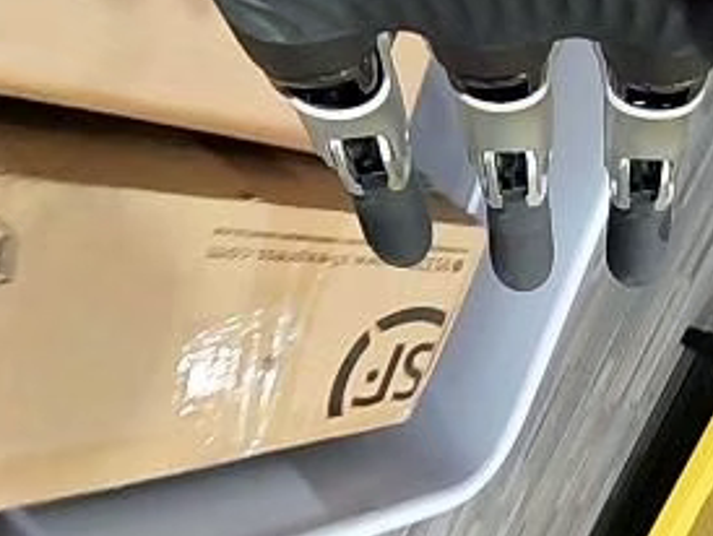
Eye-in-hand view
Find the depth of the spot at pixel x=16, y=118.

28.6 centimeters.

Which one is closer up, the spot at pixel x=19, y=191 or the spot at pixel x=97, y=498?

The spot at pixel x=19, y=191.

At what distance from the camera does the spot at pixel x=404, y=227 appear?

17.7 centimeters.

